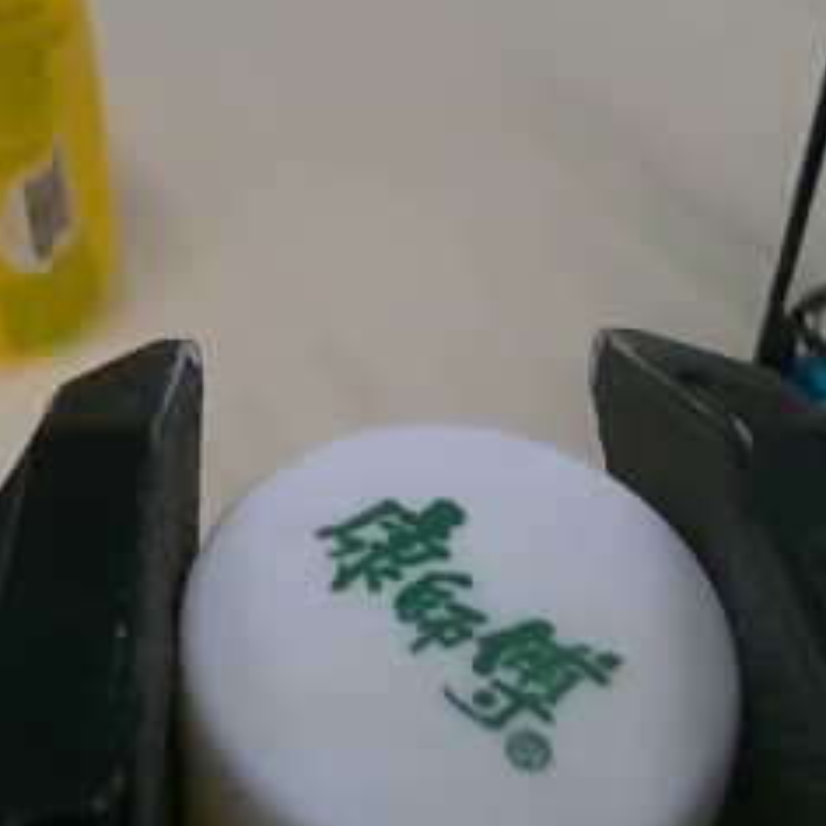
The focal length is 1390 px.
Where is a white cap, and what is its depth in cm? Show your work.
Location: (460, 656)
Edges: (187, 742), (733, 742)
Span in the image = 733 - 187 = 546 px
Real span ≈ 2.8 cm
Distance = focal length * real span / span in the image = 1390 * 2.8 / 546 = 7.1 cm
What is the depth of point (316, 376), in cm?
36.6
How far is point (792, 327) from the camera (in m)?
0.30
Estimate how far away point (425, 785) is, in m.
0.07
